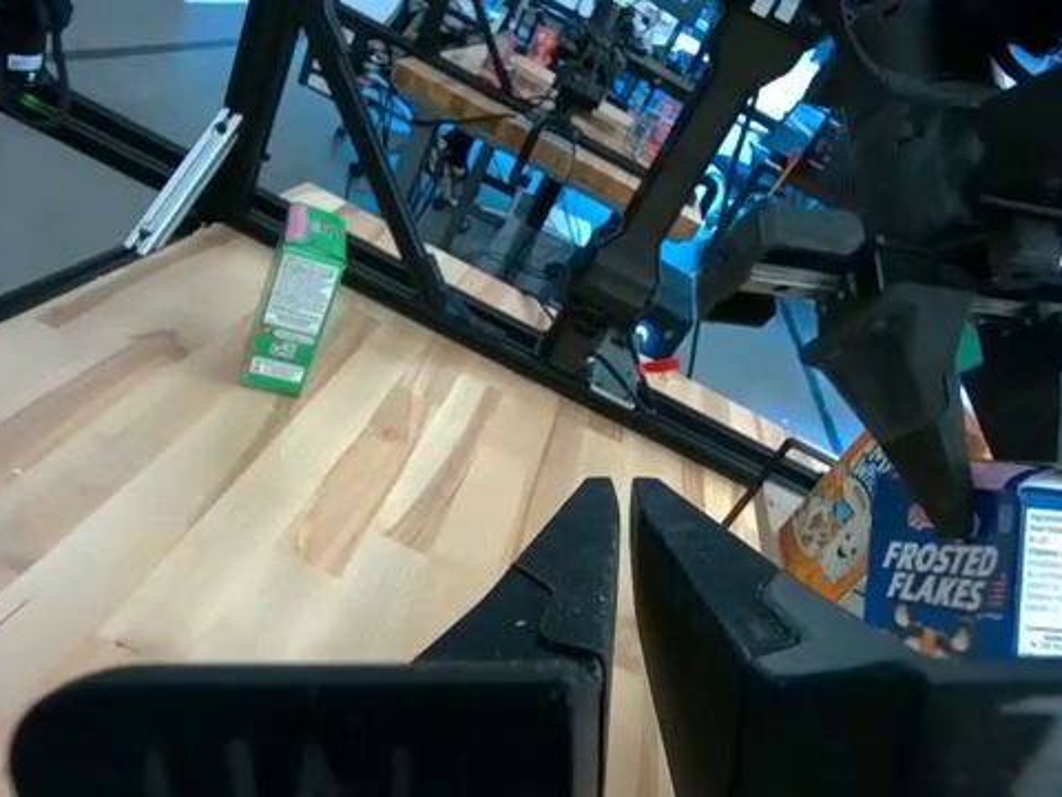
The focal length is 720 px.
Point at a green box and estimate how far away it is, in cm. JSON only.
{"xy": [310, 255], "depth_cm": 48.1}
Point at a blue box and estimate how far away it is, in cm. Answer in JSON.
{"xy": [1027, 590], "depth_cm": 19.6}
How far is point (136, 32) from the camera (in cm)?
319.4
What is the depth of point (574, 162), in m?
1.634
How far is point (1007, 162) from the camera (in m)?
0.224
